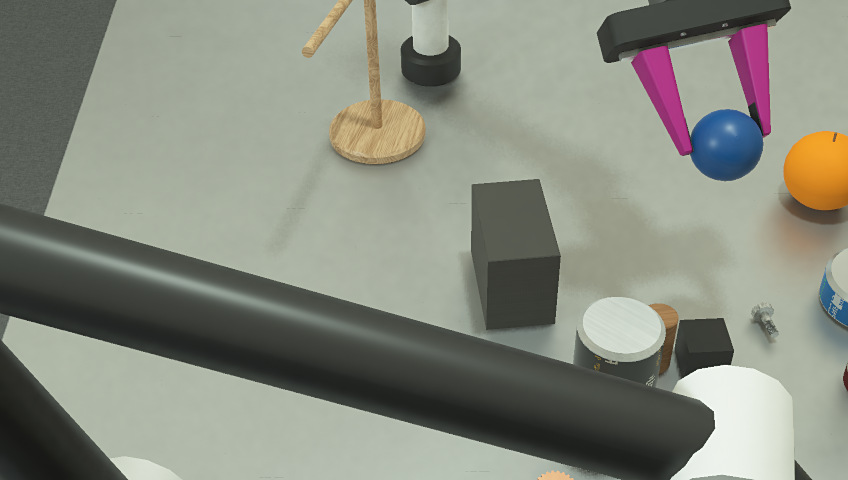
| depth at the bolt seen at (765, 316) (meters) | 1.005 |
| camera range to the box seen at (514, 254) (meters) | 0.966 |
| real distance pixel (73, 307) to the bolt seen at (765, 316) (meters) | 0.667 |
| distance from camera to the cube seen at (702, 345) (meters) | 0.949 |
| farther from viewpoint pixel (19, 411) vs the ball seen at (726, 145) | ball seen at (726, 145) |
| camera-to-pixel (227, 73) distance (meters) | 1.327 |
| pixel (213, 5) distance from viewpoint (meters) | 1.440 |
